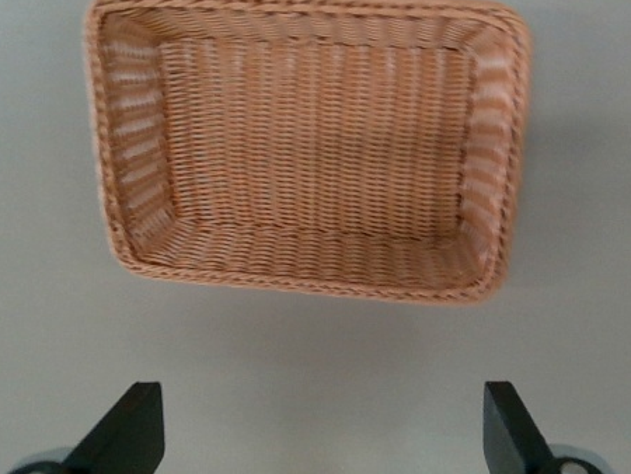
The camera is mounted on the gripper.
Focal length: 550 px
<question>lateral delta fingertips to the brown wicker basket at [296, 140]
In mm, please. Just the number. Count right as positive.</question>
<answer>-47</answer>
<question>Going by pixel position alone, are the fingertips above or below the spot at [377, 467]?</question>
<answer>above</answer>
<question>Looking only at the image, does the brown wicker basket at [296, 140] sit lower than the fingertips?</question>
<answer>no</answer>
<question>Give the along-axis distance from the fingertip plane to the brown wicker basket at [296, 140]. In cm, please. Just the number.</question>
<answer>33.4</answer>
